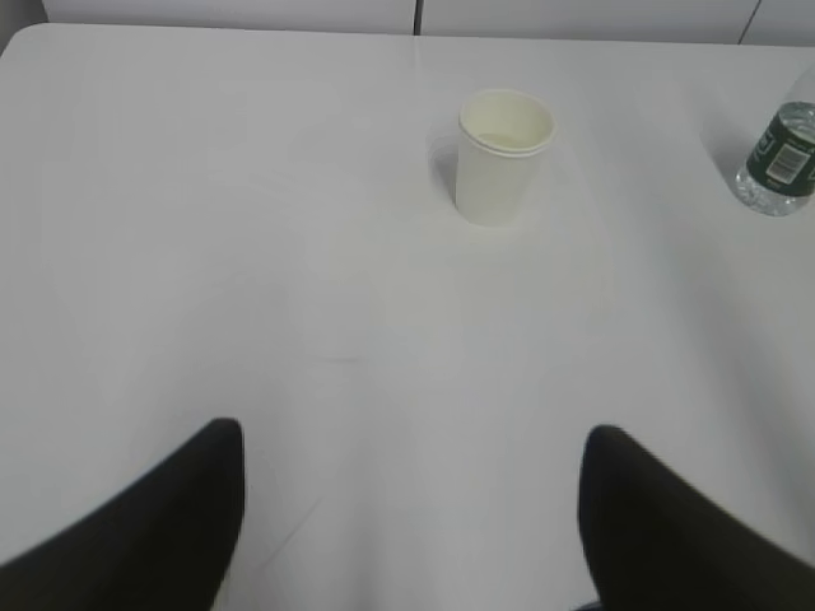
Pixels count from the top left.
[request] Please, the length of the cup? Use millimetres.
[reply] Probably 100 mm.
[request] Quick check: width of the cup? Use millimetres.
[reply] Roughly 58 mm.
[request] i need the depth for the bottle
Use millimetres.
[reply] Roughly 503 mm from the viewpoint.
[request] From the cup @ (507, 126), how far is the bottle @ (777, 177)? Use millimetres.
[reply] My estimate is 223 mm.
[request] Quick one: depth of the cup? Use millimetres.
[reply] 475 mm.
